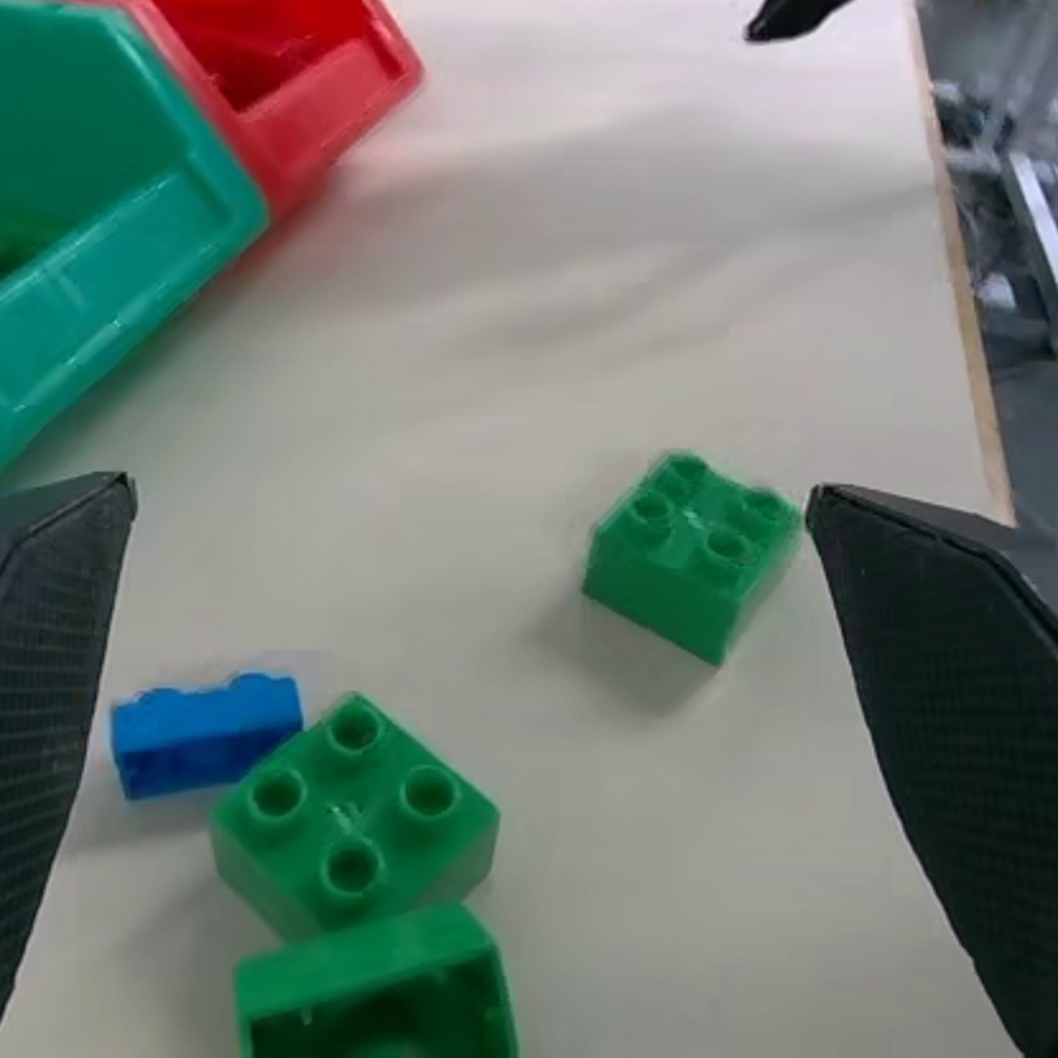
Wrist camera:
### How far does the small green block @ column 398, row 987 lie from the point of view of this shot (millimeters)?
Depth: 124 mm.

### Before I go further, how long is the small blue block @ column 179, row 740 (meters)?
close to 0.031 m

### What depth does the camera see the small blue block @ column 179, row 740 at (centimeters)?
It's 16.7 cm away.

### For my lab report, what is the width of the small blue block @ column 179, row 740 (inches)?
I'd estimate 0.7 in.

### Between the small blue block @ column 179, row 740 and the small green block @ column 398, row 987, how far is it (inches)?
It comes to 2.3 in.

